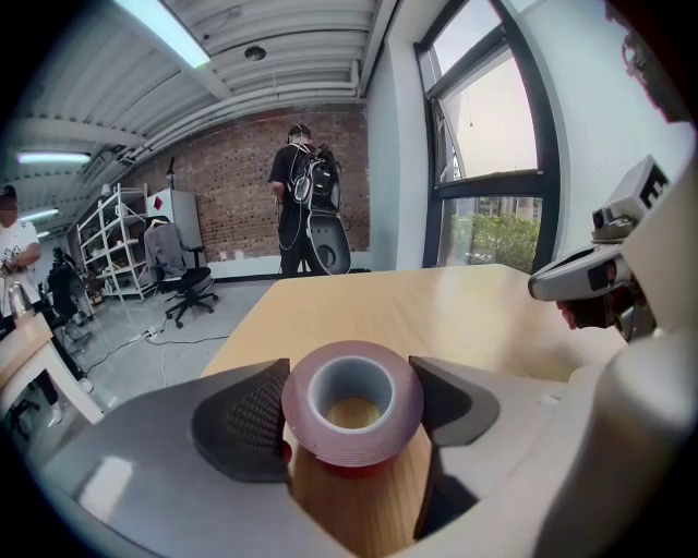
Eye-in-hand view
Report the depth value at the surface at (x=216, y=187). 6.3 feet
Order the surface at (x=209, y=210) and the surface at (x=277, y=326) by distance to the camera: which is closest? the surface at (x=277, y=326)
Which is nearer in depth, the surface at (x=346, y=204) or the surface at (x=479, y=287)? the surface at (x=479, y=287)
I want to know how far the surface at (x=414, y=134) is from the camera. 3.3 feet
how far is the surface at (x=216, y=187) from the surface at (x=414, y=134) in real life 8.9 feet
the depth at the surface at (x=216, y=184)? 6.2 feet
Estimate the true distance between the surface at (x=209, y=210) and the surface at (x=479, y=287). 10.5 feet
